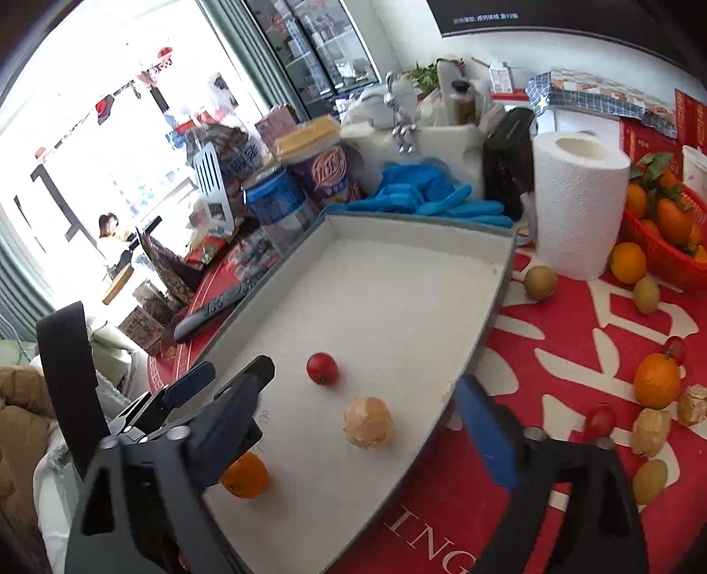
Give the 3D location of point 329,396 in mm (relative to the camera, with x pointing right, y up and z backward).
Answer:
(-19, -68, -187)

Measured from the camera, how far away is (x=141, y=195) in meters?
2.09

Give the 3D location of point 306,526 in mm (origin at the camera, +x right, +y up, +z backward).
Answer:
(-31, -143, -128)

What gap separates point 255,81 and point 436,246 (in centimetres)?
247.1

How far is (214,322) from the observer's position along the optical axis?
31.3cm

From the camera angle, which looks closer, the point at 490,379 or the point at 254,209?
the point at 490,379

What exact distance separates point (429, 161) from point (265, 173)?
17.2 centimetres

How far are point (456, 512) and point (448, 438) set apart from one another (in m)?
0.05

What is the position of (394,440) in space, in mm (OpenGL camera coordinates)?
(23, -85, -151)

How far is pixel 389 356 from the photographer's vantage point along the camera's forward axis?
0.625ft

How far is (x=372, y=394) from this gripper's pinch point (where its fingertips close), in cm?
5.5

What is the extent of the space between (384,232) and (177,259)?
37.1 cm

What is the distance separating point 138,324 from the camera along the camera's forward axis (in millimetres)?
429

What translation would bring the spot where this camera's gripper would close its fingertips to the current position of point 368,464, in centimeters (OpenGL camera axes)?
(0.6, -6.3, -1.7)

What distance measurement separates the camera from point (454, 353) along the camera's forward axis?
173mm

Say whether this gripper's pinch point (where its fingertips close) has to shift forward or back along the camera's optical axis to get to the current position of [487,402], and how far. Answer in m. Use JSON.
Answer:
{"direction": "back", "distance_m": 0.046}

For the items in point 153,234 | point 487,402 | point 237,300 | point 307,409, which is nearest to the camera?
point 487,402

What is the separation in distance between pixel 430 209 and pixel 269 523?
28.3 centimetres

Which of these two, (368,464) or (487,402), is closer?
(487,402)

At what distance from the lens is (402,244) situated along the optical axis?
10.21 inches

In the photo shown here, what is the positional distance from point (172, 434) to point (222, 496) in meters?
0.16

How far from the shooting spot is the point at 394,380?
17.7 centimetres

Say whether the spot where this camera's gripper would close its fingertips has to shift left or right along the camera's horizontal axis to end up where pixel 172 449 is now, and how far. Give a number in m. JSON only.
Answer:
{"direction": "left", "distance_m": 0.052}

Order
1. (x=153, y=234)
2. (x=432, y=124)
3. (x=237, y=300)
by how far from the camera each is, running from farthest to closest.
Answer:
(x=153, y=234), (x=237, y=300), (x=432, y=124)

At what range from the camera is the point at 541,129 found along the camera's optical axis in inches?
39.18

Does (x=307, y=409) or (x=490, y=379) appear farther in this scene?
(x=307, y=409)

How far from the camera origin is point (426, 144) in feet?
0.73
